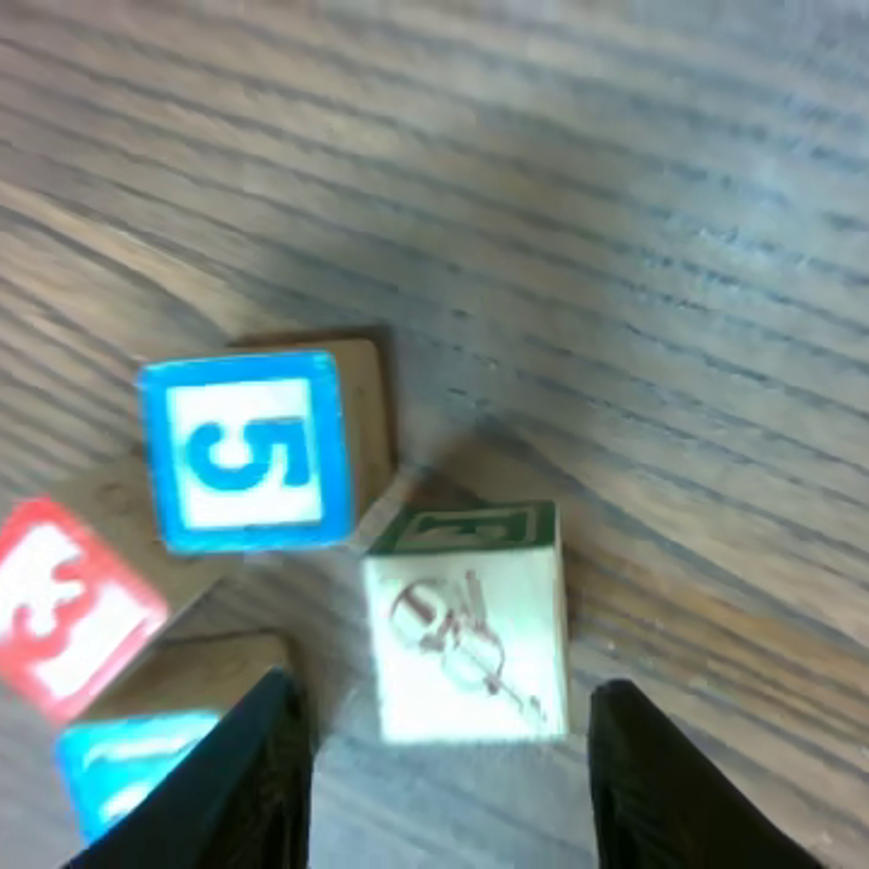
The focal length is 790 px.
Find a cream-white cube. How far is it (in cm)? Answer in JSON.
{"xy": [462, 566], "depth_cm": 11.8}
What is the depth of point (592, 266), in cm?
13.8
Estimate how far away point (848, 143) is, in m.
0.131
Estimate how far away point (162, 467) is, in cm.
12.1
